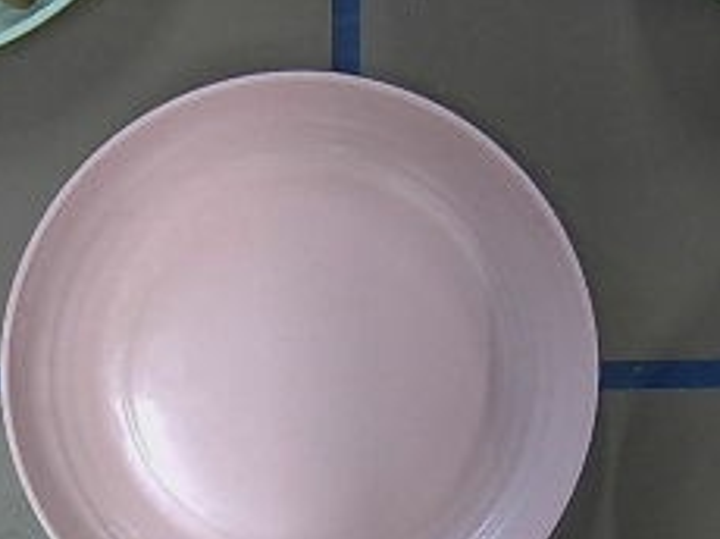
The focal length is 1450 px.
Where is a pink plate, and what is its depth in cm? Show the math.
Pixel: (302, 349)
Edge pixels: (4, 371), (596, 371)
Span in pixels = 596 - 4 = 592 px
Actual span ~ 20.4 cm
Distance from the camera = focal length * actual span / span in pixels = 1450 * 20.4 / 592 = 50.0 cm
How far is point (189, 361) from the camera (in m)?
0.51
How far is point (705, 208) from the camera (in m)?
0.50
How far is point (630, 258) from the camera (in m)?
0.51
